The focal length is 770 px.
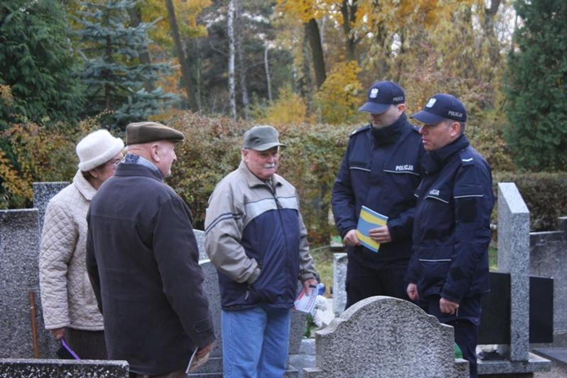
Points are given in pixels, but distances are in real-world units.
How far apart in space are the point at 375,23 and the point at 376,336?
60.0ft

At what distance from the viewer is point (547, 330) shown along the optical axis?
21.6ft

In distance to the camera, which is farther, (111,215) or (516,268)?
(516,268)

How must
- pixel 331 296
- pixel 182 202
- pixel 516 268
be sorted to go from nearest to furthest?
pixel 182 202
pixel 516 268
pixel 331 296

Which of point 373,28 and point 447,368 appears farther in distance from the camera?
point 373,28

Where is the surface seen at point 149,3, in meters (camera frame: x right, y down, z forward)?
(-4.32, -5.97, 24.70)

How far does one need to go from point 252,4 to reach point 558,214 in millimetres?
30710

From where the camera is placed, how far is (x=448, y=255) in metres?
4.59

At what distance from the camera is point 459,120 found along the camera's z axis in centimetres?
474

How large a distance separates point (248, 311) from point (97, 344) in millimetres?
914

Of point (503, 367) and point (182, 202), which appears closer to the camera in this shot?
point (182, 202)

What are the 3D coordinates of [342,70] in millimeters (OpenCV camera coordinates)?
(1737, -3481, 22594)

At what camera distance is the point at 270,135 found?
4.77 m

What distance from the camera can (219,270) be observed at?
4609mm

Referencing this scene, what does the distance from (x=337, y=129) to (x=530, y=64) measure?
4.10 m

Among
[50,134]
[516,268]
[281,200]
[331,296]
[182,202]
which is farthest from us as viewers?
[50,134]

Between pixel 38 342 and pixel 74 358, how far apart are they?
38.2 inches

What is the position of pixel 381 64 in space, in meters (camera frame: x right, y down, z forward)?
(2.90, -3.68, 22.64)

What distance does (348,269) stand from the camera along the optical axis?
5402mm

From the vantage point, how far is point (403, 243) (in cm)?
521

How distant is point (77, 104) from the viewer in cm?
1402

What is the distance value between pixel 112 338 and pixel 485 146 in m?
12.3

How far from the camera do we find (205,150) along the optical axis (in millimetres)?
12547
